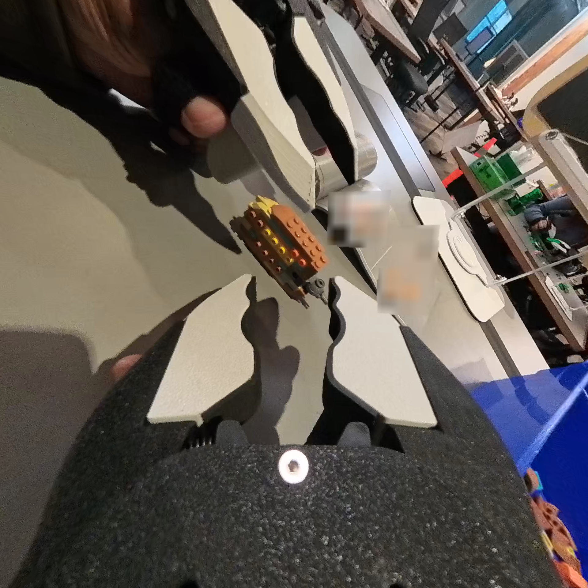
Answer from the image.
| distance from camera to the point at column 354, row 453 (millimeters) | 52 |
| estimated depth of the point at column 439, row 386 (millimeters) | 71 |
| camera proximity the point at column 110, row 300 vs the point at column 464, row 141 | point at column 110, row 300 |
